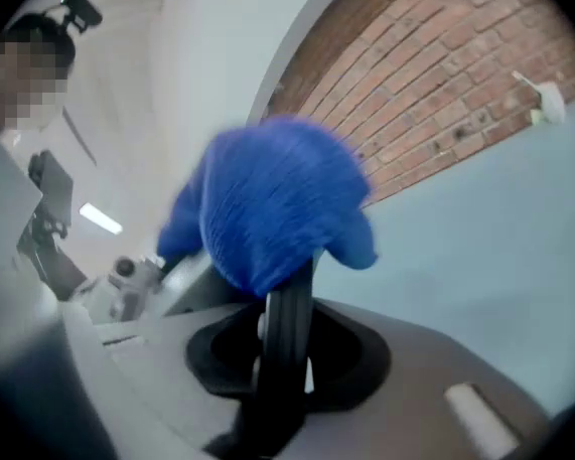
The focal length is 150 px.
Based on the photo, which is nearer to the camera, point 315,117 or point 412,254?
point 412,254

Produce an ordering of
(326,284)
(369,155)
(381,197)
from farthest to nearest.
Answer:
1. (381,197)
2. (369,155)
3. (326,284)

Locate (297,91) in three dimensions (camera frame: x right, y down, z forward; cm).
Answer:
(3.9, -57.7, 49.3)

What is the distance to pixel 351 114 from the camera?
0.443 meters

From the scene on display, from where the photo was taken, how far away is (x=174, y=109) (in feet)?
2.991

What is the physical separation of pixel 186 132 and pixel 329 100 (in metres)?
1.183

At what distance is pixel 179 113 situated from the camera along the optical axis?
0.896m

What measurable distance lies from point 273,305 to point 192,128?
1.353 metres

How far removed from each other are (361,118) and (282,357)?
65.0 cm

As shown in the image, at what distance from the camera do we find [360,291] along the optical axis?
1.048 feet

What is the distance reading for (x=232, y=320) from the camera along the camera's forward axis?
0.072 m

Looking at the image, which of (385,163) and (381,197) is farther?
(381,197)

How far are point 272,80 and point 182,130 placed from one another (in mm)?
1060

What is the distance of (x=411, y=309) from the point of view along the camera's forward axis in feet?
0.630

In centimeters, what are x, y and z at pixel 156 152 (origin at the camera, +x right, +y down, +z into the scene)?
(-217.8, -124.2, 189.4)

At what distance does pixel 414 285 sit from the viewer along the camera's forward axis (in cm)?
21.8

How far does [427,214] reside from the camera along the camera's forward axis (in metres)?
0.306
